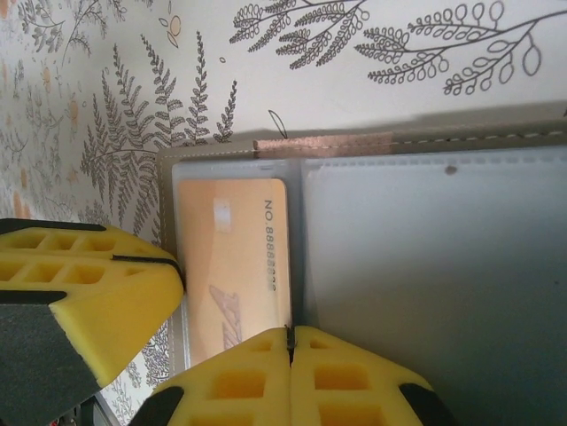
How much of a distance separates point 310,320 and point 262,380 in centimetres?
3.2

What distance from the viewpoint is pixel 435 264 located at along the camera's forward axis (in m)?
0.07

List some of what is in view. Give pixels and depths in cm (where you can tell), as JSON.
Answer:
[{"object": "clear sleeve", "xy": [232, 170]}, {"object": "gold credit card", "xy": [235, 267], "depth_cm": 11.1}]

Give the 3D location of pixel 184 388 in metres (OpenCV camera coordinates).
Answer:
(-0.018, 0.032, 0.062)

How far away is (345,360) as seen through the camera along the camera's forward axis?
0.07 m

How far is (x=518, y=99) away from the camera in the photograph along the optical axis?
6.3 centimetres

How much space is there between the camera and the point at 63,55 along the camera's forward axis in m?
0.22

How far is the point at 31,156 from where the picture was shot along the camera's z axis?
0.30m

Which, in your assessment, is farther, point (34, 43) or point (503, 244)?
point (34, 43)

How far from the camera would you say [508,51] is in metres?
0.06

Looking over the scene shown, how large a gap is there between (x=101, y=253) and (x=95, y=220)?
108mm

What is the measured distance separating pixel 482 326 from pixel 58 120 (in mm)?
279

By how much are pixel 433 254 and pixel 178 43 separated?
4.71 inches

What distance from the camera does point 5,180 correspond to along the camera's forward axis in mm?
392

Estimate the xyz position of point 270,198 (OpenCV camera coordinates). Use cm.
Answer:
(-0.4, -0.4, 9.8)

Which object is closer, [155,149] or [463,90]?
[463,90]

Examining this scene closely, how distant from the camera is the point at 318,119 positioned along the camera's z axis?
0.305 feet
